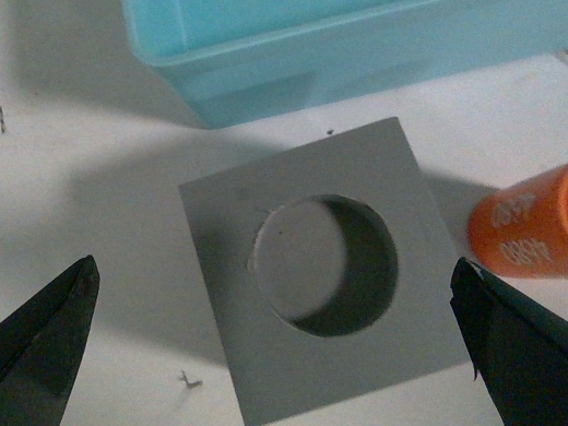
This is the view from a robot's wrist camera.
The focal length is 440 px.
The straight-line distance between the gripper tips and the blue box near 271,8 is 210 millimeters.
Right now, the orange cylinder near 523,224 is 132 millimeters from the gripper tips.
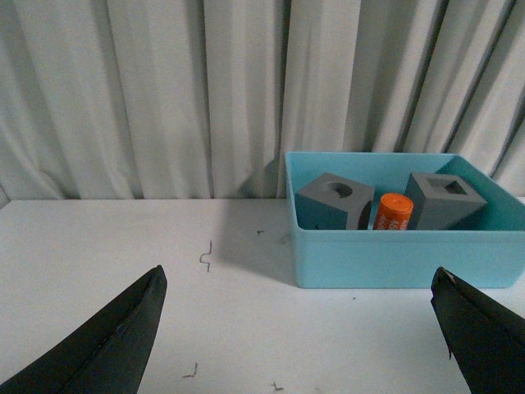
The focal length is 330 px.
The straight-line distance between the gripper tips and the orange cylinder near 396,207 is 392 millimeters.
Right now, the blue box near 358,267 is 341 millimeters from the gripper tips.
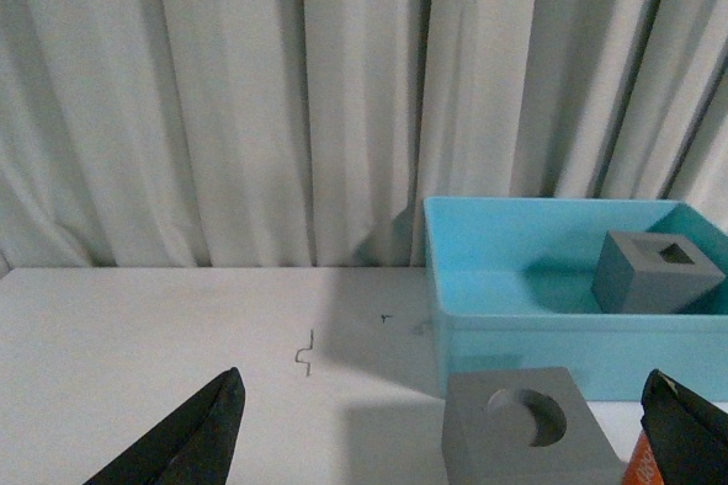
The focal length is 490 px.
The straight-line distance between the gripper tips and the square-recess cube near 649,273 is 438 millimeters.
